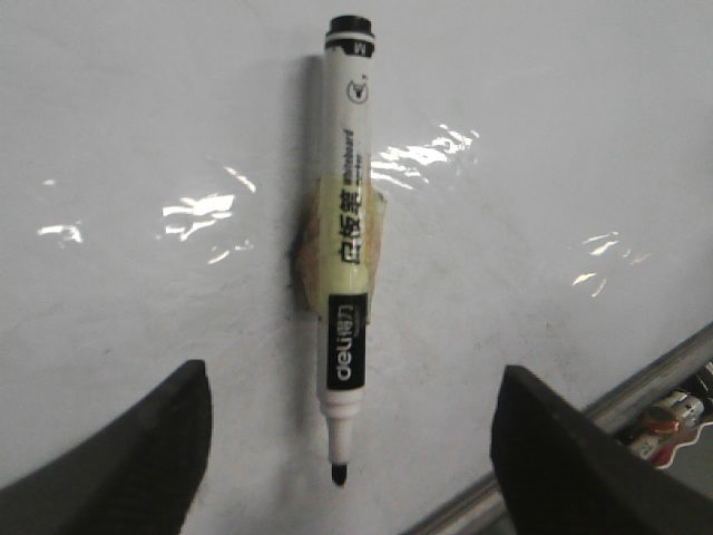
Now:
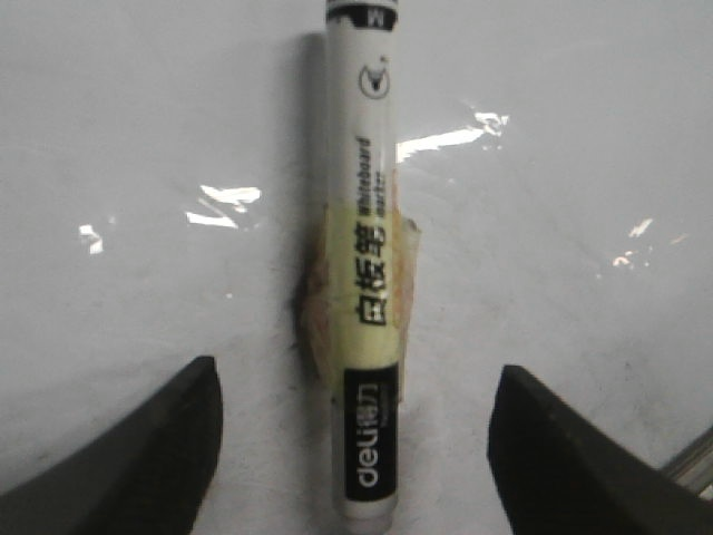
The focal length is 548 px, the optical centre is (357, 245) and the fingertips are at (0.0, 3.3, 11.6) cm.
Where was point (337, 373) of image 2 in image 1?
[323, 299]
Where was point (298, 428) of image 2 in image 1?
[290, 349]
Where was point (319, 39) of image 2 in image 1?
[318, 60]
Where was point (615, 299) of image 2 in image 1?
[539, 273]
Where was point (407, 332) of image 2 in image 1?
[374, 277]
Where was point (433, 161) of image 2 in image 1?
[400, 155]
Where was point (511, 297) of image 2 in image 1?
[456, 263]
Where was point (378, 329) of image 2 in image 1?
[354, 266]
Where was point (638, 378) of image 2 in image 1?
[557, 337]
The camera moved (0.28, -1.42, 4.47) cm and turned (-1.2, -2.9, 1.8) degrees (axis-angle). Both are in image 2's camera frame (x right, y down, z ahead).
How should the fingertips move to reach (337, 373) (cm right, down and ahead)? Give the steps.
In image 1: (323, 299)
Lens distortion: small
Without the rotation = (323, 299) rotated by (1.2, 2.9, -1.8) degrees = (352, 288)
Shift in y = 288 - 373 = -85 px
Pixels from centre = 288 - 245 = 43 px
Depth = (focal length * move down - pixels from centre * move ahead) / shift = (548 * (-1.42) - 43 * 4.47) / (-85) = (-778.16 - 192.21) / (-85) = -970.37 / (-85) = 11.4 cm
Right of the camera = (x - centre x) * depth / focal length = (337 - 357) * 11.4 / 548 = -0.4 cm
Down from the camera = (y - centre y) * depth / focal length = (373 - 245) * 11.4 / 548 = 2.7 cm
From the fingertips = (right, down, depth) - fingertips = (-0.4, 2.7, 11.4) - (0.0, 3.3, 11.6) = (-0.4, -0.6, -0.2) cm
Would closing now pinch that exact spot? yes
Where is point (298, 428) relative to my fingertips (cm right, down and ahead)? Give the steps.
In image 1: (290, 349)
Lens distortion: small
Without the rotation = (290, 349) rotated by (1.2, 2.9, -1.8) degrees = (321, 338)
Shift in y = 338 - 428 = -90 px
Pixels from centre = 338 - 245 = 93 px
Depth = (focal length * move down - pixels from centre * move ahead) / shift = (548 * (-1.42) - 93 * 4.47) / (-90) = (-778.16 - 415.71) / (-90) = -1193.87 / (-90) = 13.3 cm
Right of the camera = (x - centre x) * depth / focal length = (298 - 357) * 13.3 / 548 = -1.4 cm
Down from the camera = (y - centre y) * depth / focal length = (428 - 245) * 13.3 / 548 = 4.4 cm
From the fingertips = (right, down, depth) - fingertips = (-1.4, 4.4, 13.3) - (0.0, 3.3, 11.6) = (-1.4, 1.1, 1.7) cm
Would closing now pinch that exact spot? maybe
